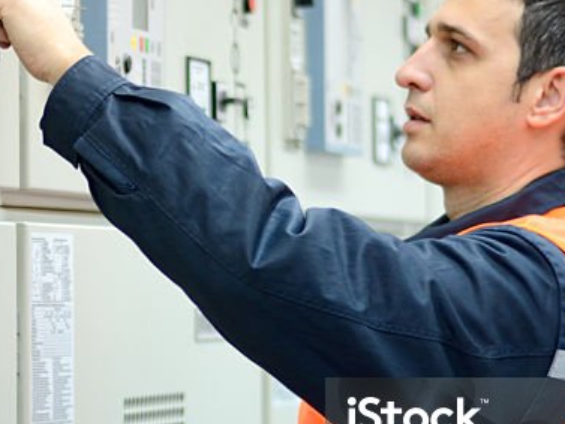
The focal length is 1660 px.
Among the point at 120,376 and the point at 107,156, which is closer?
the point at 107,156

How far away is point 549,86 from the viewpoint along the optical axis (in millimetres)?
2155

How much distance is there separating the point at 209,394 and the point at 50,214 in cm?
55

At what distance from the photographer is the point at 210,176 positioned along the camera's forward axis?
1739mm

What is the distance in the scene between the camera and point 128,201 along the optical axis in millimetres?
1762

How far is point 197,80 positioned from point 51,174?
0.44 meters

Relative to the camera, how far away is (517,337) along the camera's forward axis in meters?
1.89

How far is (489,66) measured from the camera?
215 centimetres

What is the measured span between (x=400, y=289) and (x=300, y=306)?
12 centimetres

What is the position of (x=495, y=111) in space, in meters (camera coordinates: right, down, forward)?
(0.27, -0.13, 2.15)

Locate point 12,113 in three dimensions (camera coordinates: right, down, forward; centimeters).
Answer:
(-35, -13, 217)

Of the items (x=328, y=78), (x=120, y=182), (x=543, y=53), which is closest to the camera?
(x=120, y=182)

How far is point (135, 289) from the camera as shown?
2502 millimetres

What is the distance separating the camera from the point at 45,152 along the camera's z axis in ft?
7.35

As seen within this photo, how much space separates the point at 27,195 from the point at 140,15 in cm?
35

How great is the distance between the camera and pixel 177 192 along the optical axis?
1737mm

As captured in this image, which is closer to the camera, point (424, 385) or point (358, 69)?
point (424, 385)

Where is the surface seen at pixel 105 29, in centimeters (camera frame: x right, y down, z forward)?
(-25, -26, 233)

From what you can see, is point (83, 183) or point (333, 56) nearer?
point (83, 183)

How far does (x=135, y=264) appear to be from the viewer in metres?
2.50

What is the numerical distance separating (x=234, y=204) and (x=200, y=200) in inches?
1.4

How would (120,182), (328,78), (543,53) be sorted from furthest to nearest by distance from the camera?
(328,78) > (543,53) > (120,182)

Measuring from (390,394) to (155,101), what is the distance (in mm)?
422
